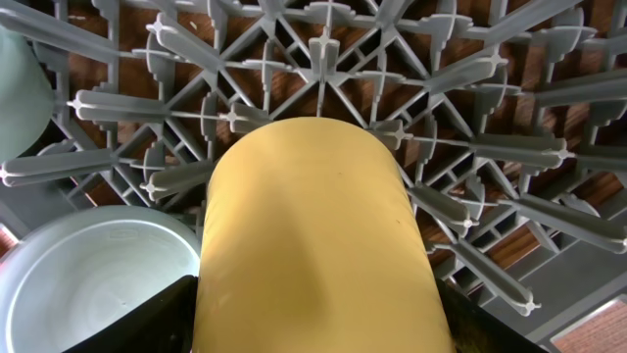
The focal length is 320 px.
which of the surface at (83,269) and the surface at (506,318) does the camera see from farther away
the surface at (506,318)
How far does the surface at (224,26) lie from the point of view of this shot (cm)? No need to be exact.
21 cm
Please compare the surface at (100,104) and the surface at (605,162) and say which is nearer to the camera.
the surface at (100,104)
